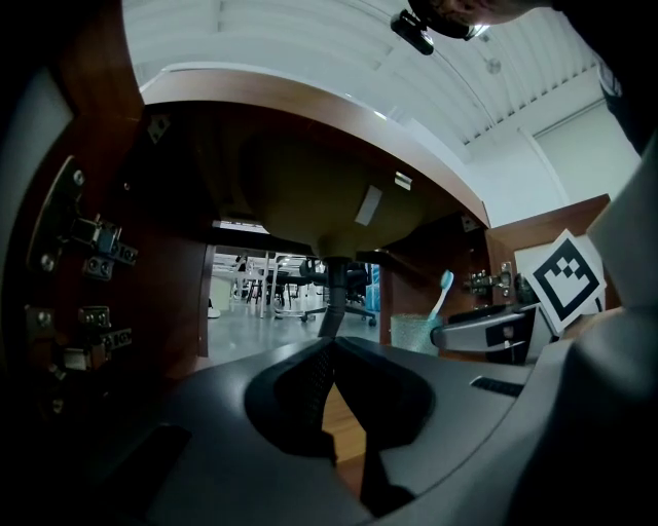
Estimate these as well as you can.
<question>Range to the surface at (283, 275)? (Unit: centimetres)</question>
<answer>About 154.6 cm</answer>
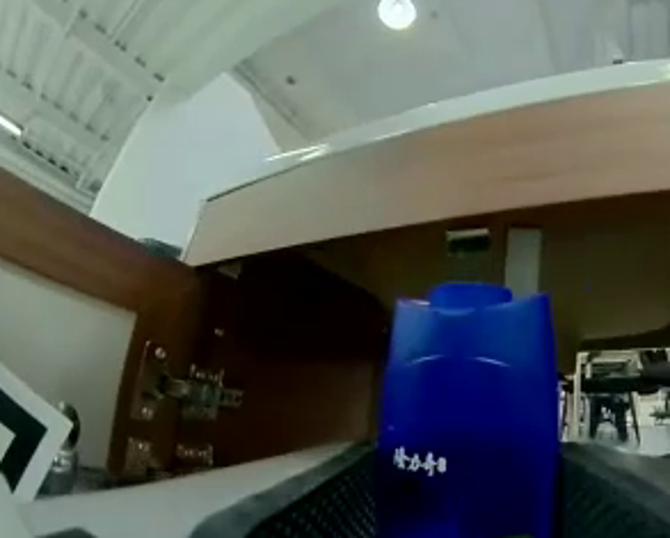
<question>Range to the surface at (213, 145)? (Unit: centimetres)</question>
<answer>About 382.2 cm</answer>
